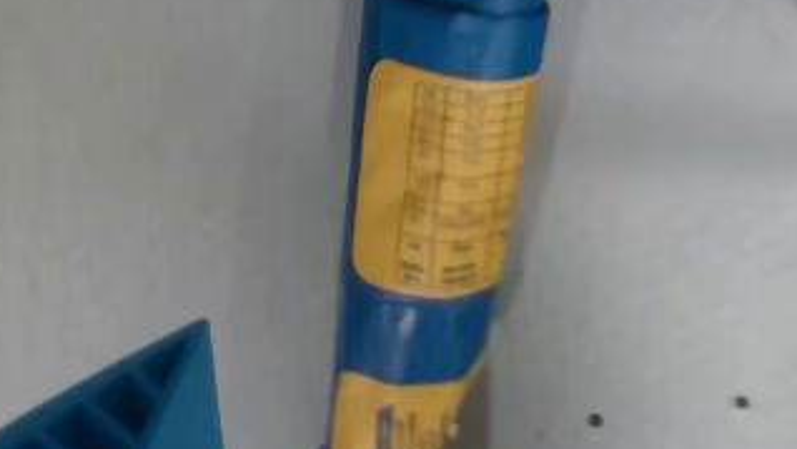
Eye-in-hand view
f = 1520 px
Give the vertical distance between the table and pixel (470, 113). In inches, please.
1.3 inches
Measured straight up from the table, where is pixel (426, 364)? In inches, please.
1.3 inches
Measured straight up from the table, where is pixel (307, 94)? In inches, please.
0.0 inches
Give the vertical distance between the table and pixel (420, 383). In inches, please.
1.3 inches
